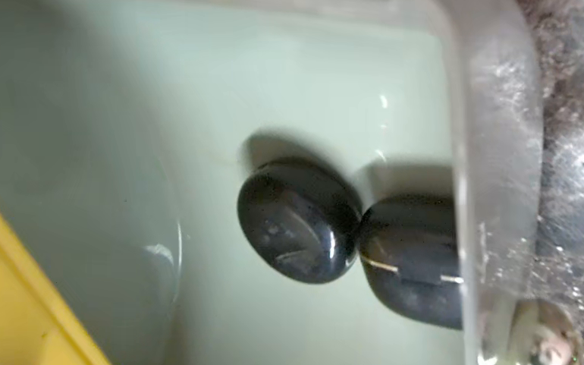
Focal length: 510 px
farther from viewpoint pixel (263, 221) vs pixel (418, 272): Pixel (263, 221)
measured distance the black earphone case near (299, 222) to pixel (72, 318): 6.8 centimeters
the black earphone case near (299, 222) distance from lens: 18.4 centimeters
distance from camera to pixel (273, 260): 20.3 centimeters
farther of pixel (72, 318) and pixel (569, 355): Pixel (72, 318)
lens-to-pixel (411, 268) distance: 16.2 centimeters
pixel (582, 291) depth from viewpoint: 18.3 centimeters
